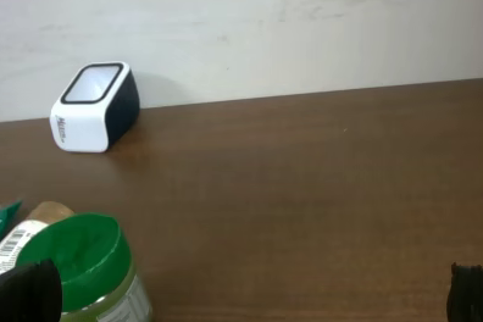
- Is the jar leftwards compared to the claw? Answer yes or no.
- yes
